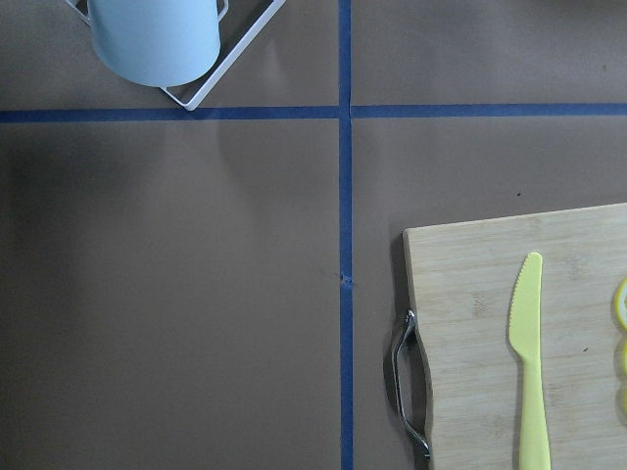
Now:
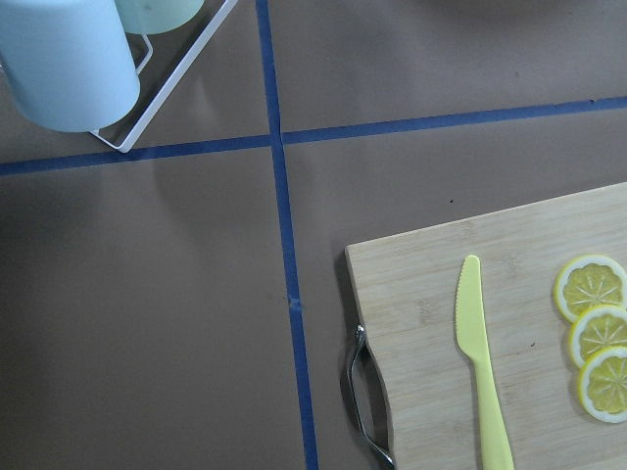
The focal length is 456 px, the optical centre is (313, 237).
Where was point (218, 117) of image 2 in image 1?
[288, 83]
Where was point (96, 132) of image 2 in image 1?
[165, 88]
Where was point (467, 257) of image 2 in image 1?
[530, 253]
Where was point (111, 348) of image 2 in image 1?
[161, 305]
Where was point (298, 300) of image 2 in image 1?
[350, 278]
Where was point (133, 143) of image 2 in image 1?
[200, 102]
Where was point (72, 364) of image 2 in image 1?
[122, 317]
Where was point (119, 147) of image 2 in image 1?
[185, 104]
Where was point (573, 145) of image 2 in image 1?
out of view
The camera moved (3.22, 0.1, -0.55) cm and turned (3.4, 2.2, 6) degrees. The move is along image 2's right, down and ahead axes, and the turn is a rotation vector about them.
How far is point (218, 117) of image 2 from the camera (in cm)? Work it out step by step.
Match in image 1: (288, 83)
Lens distortion: small
Corrected for the turn = (288, 83) rotated by (-3.4, -2.2, -6) degrees = (257, 116)
Parallax in x = 257 − 218 = 39 px
Pixels from centre = 257 − 313 = -56 px
Depth = (focal length × move right − pixels from centre × move ahead) ÷ parallax = (456 × 3.22 − (-56) × (-0.55)) ÷ 39 = (1468.32 − 30.8) ÷ 39 = 1437.52 ÷ 39 = 36.9 cm
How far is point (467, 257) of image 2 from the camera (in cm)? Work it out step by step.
Match in image 1: (530, 253)
Lens distortion: small
Corrected for the turn = (530, 253) rotated by (-3.4, -2.2, -6) degrees = (511, 258)
Parallax in x = 511 − 467 = 44 px
Pixels from centre = 511 − 313 = 198 px
Depth = (focal length × move right − pixels from centre × move ahead) ÷ parallax = (456 × 3.22 − 198 × (-0.55)) ÷ 44 = (1468.32 − (-108.9)) ÷ 44 = 1577.22 ÷ 44 = 35.8 cm
